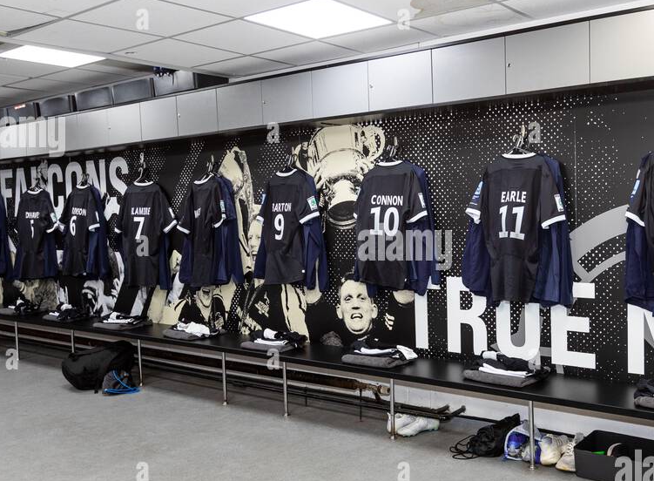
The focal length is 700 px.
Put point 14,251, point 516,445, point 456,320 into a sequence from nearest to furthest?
1. point 516,445
2. point 456,320
3. point 14,251

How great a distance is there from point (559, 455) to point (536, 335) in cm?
77

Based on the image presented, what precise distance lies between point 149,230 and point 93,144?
0.96 m

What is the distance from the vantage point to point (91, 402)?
18.5 feet

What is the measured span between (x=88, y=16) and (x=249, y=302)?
259 centimetres

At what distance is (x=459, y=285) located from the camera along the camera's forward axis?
4.54 m

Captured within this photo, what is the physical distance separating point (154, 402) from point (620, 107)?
13.1 feet

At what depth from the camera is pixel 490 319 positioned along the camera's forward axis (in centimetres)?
439

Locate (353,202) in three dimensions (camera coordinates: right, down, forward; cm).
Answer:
(20, -27, 517)

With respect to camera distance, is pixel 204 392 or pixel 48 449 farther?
pixel 204 392

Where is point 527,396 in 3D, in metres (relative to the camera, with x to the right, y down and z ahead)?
(1.09, 0.85, 3.66)

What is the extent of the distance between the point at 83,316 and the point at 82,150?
1.61 metres

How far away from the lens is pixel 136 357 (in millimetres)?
6544

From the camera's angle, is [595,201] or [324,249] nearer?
[595,201]

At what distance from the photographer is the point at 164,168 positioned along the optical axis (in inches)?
260

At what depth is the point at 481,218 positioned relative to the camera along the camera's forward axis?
4225 millimetres

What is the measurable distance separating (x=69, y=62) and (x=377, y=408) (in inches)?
138

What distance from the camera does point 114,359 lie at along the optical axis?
600 cm

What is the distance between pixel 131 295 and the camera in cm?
708

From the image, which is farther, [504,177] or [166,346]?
[166,346]

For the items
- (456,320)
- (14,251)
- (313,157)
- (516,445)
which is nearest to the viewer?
(516,445)

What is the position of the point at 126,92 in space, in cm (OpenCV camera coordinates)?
(-168, -124, 628)

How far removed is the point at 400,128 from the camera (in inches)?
191
